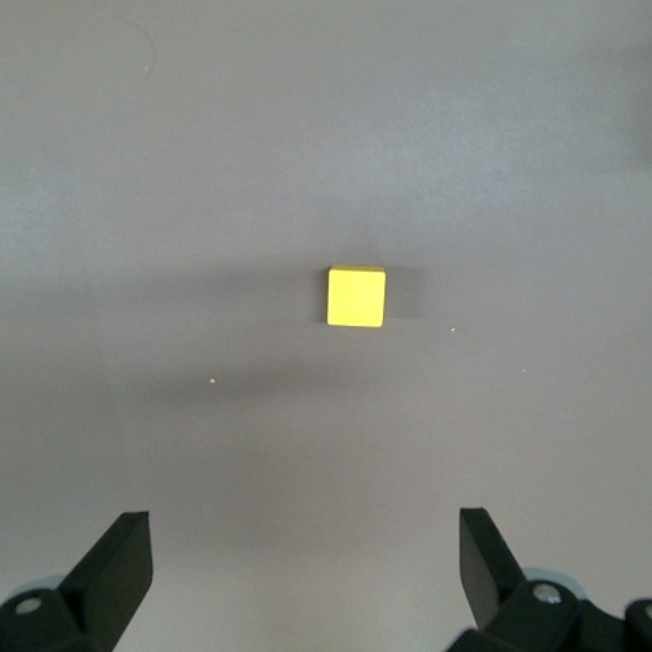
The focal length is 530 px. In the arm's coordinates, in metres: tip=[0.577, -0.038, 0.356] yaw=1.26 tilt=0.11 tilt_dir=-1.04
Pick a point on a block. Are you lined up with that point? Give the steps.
Block: pixel (356, 298)
Going straight down, the gripper lands at: (350, 325)
Gap right in the image ≈ 0.006 m
Gap up in the image ≈ 0.025 m
Image right, in the arm's axes = (cos(yaw), sin(yaw)) = (cos(1.26), sin(1.26)) = (0.306, 0.952)
Image up, in the arm's axes = (-sin(yaw), cos(yaw)) = (-0.952, 0.306)
Move = gap right · image right + gap up · image up = 0.006 · (0.306, 0.952) + 0.025 · (-0.952, 0.306) = (-0.022, 0.013) m
Goal = tip + move = (0.577, -0.038) + (-0.022, 0.013) = (0.555, -0.025) m
Length of the move = √((-0.022)² + 0.013²) = 0.026 m
Lined up (within 0.02 m)? 0.026 ≥ 0.02, so no
